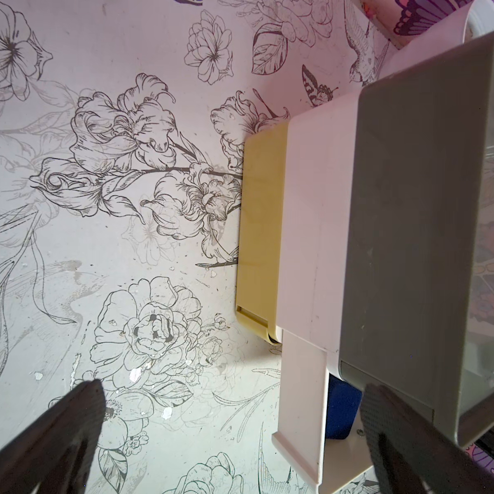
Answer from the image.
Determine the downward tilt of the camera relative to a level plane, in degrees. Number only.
57
